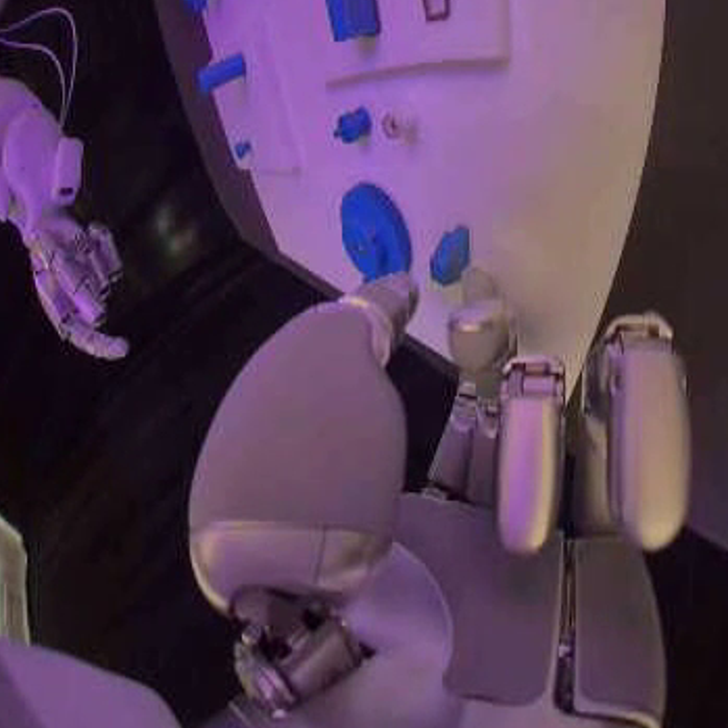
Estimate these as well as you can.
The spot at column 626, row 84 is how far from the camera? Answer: Maybe 1.7 inches.
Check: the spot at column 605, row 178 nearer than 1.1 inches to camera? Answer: No
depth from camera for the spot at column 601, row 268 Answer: The depth is 3.5 inches.
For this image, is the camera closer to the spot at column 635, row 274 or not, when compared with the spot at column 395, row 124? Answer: Yes
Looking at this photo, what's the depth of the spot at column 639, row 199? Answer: About 2.4 inches.
